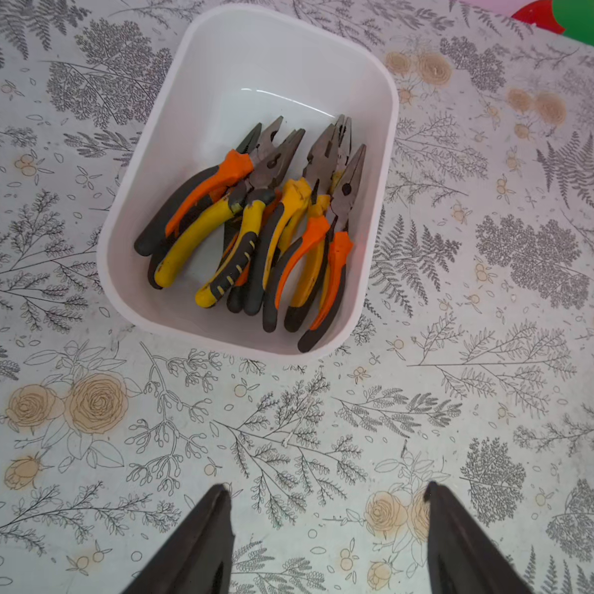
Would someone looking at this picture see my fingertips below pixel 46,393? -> Yes.
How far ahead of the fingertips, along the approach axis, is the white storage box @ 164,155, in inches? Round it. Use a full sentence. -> Along where the gripper points, the separation between its tips and the white storage box @ 164,155 is 8 in.
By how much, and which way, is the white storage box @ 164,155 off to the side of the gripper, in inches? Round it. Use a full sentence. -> The left/right displacement of the white storage box @ 164,155 relative to the tool tip is 5 in to the left.
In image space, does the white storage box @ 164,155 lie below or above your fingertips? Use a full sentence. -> In the image, the white storage box @ 164,155 is above the fingertips.
